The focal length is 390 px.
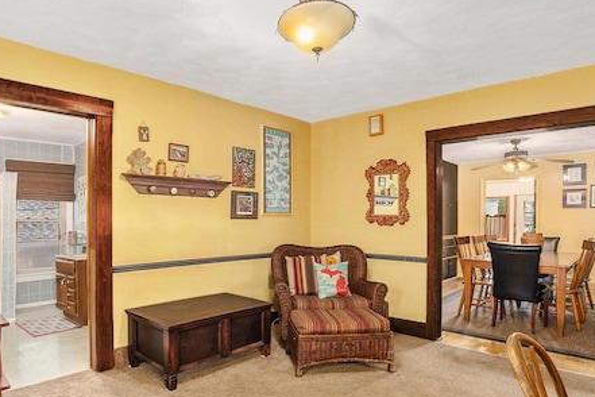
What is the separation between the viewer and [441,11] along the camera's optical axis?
2526 mm

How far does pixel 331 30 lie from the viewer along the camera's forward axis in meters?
2.15

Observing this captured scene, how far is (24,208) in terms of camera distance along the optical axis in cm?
535

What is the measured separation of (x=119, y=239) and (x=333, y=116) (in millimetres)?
2955

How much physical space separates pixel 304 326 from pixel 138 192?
1.82 metres

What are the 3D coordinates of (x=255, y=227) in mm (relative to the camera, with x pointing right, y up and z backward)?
(-490, -341, -4407)

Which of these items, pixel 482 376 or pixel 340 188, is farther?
pixel 340 188

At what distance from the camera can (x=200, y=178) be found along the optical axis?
3714 mm

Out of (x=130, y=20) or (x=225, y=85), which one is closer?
(x=130, y=20)

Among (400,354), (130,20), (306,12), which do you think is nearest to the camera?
(306,12)

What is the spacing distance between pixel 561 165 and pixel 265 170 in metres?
5.96

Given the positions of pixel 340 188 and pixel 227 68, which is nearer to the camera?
pixel 227 68

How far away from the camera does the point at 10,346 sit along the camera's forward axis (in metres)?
3.51

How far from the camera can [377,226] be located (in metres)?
4.56

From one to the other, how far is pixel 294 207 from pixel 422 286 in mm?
1753

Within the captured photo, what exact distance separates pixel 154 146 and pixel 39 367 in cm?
213

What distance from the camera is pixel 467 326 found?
4568 millimetres

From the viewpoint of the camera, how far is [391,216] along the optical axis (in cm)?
444

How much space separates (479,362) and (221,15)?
3413 mm

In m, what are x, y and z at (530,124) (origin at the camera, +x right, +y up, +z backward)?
(2.04, 0.63, -3.69)

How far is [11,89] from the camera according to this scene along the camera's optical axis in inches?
104

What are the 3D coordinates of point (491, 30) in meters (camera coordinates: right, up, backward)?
(1.28, 1.11, -2.80)

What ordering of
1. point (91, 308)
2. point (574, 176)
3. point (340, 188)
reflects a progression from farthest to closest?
point (574, 176), point (340, 188), point (91, 308)
